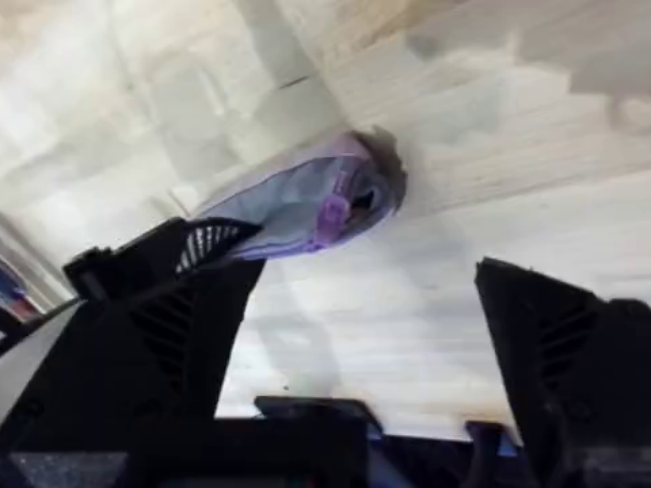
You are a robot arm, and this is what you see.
1. distance from camera to the surface at 61,286?
approximately 79.3 centimetres
2. Could you tell me how far apart the surface at 274,336 and the surface at 415,54 really are?
approximately 40.6 centimetres
3. Camera distance of the surface at 231,114?
approximately 41.9 centimetres
